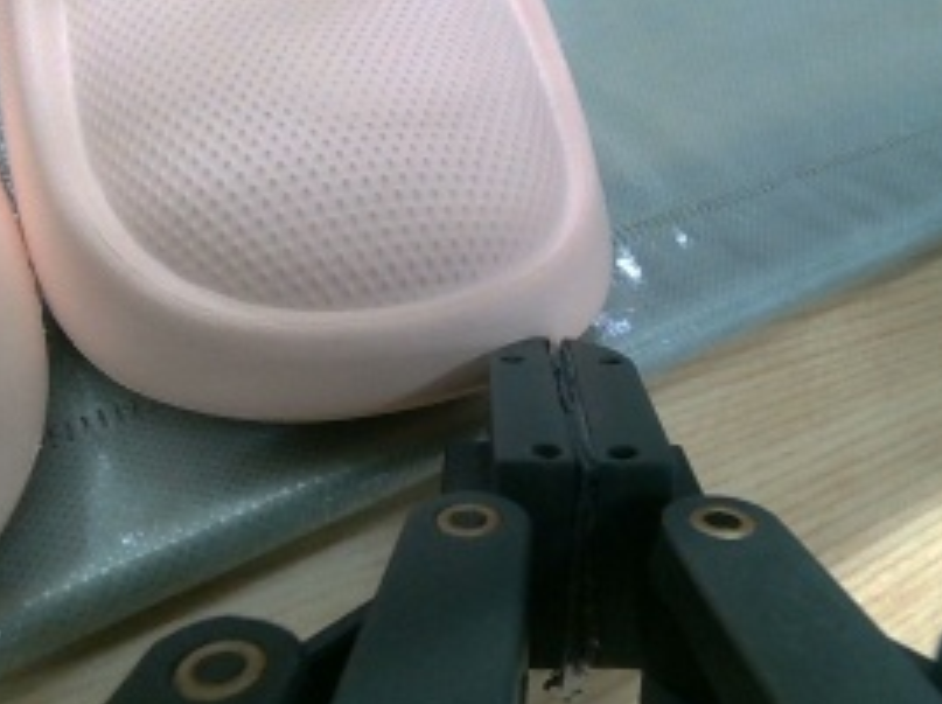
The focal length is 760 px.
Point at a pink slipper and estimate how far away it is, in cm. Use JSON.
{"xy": [288, 208], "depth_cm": 9.8}
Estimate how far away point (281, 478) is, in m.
0.11
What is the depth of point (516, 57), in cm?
11.4
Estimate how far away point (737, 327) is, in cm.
14.0
